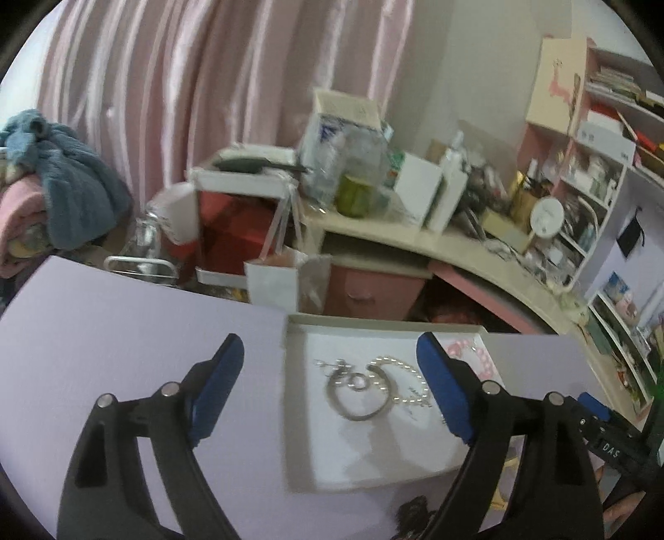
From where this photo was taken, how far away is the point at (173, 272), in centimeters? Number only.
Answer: 58.4
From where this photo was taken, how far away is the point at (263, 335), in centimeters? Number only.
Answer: 27.8
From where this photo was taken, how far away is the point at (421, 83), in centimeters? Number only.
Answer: 70.8
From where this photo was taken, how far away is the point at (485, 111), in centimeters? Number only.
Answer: 76.4
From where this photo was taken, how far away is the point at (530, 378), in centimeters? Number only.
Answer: 29.8
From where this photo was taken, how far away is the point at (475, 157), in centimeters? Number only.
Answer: 78.0
